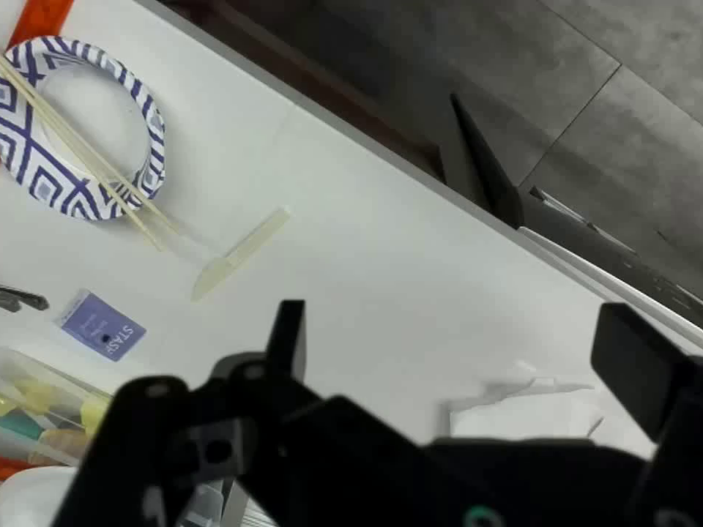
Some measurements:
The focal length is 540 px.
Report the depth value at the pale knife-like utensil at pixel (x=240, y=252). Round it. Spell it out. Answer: Fifty-two centimetres.
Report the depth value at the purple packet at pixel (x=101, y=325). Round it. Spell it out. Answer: Fifty-eight centimetres.
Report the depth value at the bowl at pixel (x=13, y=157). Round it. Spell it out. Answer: Forty-five centimetres.
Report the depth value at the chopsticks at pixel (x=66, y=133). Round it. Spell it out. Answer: Forty-seven centimetres.
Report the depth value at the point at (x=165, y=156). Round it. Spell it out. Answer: Forty-eight centimetres.
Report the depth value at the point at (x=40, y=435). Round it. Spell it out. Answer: Sixty-two centimetres.
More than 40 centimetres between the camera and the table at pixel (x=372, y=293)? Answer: Yes.
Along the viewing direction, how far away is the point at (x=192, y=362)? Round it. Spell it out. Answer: Sixty centimetres.
